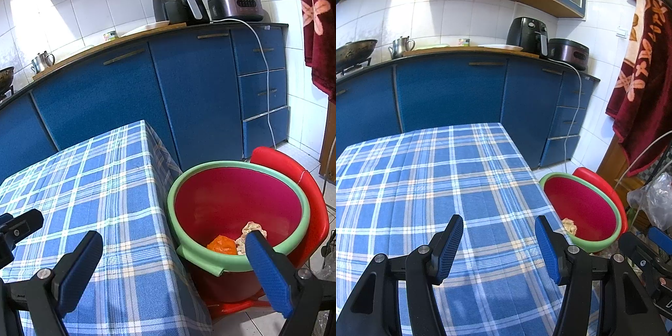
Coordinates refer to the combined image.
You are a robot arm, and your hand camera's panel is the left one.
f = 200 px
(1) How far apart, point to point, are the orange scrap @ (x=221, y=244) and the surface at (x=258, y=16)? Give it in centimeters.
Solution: Taking depth into account, the orange scrap @ (x=221, y=244) and the surface at (x=258, y=16) are 105.5 cm apart.
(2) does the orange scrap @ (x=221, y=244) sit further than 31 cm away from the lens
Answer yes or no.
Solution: Yes
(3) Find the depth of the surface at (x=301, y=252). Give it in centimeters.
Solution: Seen from the camera, the surface at (x=301, y=252) lies at a depth of 27.9 cm.
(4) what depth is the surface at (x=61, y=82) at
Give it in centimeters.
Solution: The surface at (x=61, y=82) lies at roughly 59.3 cm from the camera.
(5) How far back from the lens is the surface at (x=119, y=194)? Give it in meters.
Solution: From the viewpoint of this photo, the surface at (x=119, y=194) is 0.314 m away.
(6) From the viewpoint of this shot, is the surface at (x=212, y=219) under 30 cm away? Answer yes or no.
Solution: No
